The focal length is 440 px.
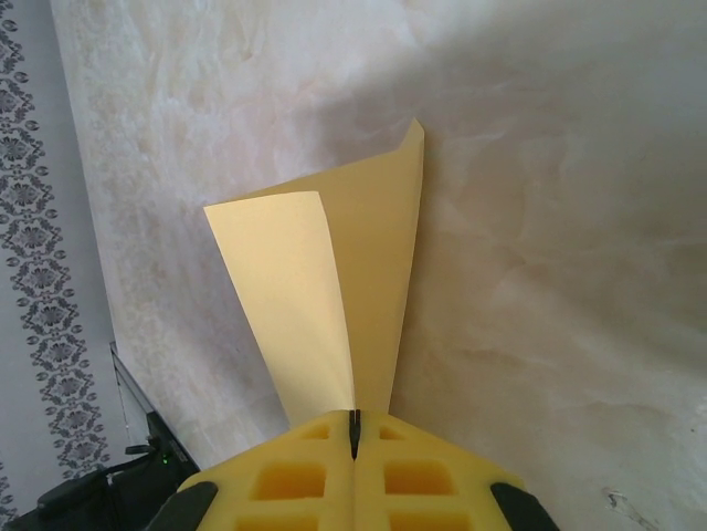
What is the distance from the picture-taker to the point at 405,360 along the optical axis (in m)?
0.165

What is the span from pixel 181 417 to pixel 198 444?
0.136 ft

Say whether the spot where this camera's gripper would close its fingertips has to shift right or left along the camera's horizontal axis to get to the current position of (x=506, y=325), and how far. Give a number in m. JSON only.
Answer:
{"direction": "right", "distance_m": 0.045}

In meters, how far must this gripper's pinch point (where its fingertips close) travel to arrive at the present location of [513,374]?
0.060

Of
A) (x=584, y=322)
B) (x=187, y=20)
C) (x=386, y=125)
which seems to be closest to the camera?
(x=584, y=322)

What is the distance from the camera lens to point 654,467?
10.5cm

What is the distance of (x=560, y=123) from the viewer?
0.344ft

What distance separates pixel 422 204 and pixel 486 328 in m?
0.045

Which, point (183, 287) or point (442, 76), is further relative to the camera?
point (183, 287)

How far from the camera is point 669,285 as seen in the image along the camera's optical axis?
94 mm

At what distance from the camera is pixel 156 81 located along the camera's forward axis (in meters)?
0.306

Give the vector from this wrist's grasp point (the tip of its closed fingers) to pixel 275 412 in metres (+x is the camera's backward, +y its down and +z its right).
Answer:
(-0.172, 0.051, -0.048)

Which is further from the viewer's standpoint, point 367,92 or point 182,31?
point 182,31

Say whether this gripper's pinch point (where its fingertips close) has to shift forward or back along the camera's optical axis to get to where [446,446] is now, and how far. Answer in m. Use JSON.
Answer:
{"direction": "back", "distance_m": 0.020}

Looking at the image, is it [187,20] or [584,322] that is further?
[187,20]

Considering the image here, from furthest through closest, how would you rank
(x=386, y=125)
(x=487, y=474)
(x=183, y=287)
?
(x=183, y=287) → (x=386, y=125) → (x=487, y=474)

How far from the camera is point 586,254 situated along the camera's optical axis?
0.107m

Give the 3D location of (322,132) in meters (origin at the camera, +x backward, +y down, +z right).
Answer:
(-0.175, -0.056, -0.013)

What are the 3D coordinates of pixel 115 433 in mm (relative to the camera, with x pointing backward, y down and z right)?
(-728, 275, -403)

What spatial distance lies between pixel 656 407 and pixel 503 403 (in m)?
0.043

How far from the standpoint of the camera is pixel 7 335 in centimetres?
60.3

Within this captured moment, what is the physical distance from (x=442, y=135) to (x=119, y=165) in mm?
397

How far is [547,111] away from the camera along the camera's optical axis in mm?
107

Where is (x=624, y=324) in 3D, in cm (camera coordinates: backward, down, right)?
(-10.3, 1.3, 6.5)

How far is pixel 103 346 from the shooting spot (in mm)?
688

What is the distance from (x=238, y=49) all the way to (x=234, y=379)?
0.210m

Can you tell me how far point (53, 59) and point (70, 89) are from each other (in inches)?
3.19
